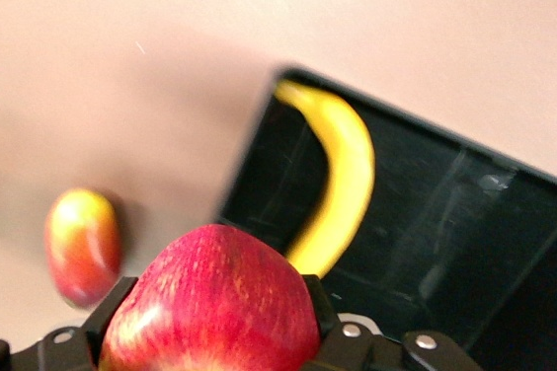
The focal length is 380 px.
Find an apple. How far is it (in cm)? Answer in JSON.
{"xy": [219, 309], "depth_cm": 10.2}
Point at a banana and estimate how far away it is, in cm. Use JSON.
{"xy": [334, 121], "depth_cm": 30.7}
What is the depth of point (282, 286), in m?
0.12
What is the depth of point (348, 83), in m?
0.33
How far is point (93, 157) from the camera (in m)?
0.36
